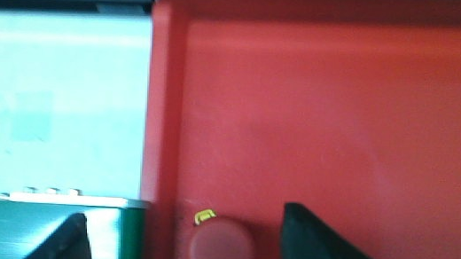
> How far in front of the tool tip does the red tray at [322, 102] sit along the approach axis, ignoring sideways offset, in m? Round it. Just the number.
0.22
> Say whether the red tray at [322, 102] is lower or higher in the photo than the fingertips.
higher
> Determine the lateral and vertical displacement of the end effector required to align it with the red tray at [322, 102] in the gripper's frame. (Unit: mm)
right 103 and down 31
